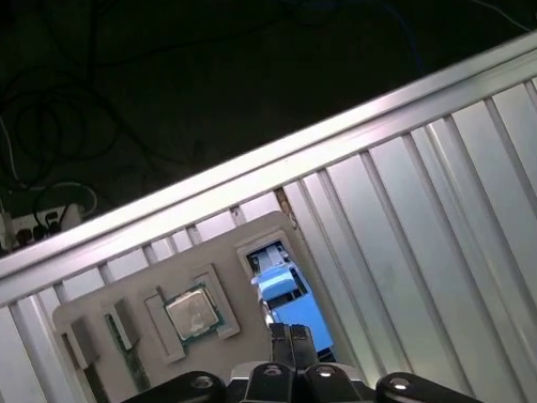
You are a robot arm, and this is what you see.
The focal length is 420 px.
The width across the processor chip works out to 3.4 centimeters.
